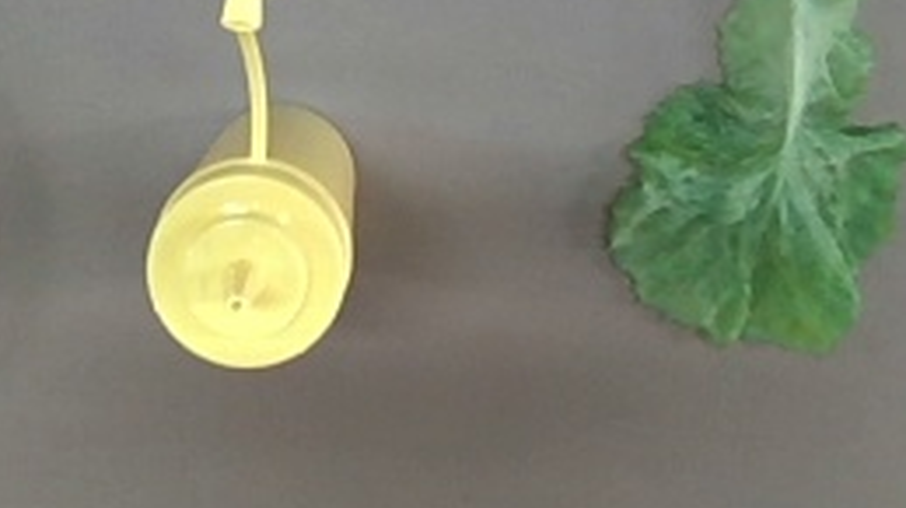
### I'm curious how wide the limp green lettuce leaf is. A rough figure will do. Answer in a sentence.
That'd be about 10 cm.

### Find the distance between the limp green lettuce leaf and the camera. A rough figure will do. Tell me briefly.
Roughly 56 cm from the viewpoint.

